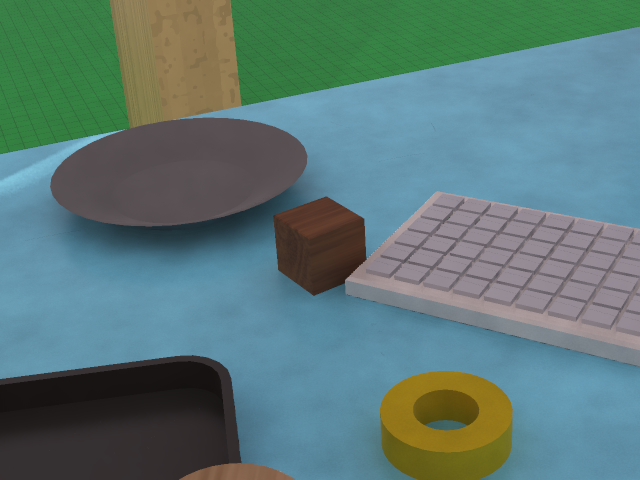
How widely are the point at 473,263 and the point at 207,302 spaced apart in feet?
0.537

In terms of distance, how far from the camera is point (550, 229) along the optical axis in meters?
0.680

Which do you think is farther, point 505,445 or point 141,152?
point 141,152

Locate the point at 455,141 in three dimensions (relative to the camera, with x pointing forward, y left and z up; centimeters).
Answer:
(85.2, -10.7, 7.8)

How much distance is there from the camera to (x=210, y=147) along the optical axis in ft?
2.783

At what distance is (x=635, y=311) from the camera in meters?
0.592

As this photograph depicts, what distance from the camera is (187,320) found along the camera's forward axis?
2.115 ft

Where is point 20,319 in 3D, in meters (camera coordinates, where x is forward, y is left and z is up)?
(0.658, 0.182, -0.048)

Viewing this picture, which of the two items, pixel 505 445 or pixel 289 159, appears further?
pixel 289 159

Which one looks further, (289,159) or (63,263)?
(289,159)

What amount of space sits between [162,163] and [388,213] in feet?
0.643

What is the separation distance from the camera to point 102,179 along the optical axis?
0.809m

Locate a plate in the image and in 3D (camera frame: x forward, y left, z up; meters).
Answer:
(178,173), at (0.822, 0.108, 0.051)

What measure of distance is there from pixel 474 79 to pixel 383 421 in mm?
519

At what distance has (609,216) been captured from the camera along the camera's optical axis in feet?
2.382

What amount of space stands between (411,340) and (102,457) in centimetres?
18.4

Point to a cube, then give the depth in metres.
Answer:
(319,244), 0.646 metres

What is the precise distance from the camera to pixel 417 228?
69.2cm

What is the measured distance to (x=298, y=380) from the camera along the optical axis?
584 mm
